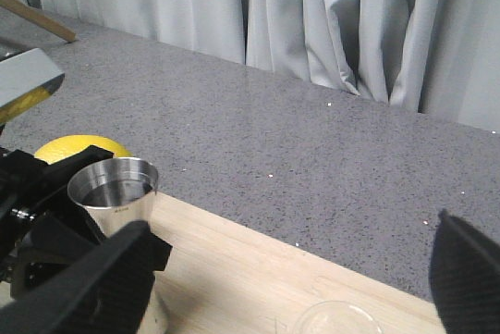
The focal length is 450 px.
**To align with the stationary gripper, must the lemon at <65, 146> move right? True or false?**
True.

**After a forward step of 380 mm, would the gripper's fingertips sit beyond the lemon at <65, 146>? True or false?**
True.

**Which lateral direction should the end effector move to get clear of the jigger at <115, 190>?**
Right.

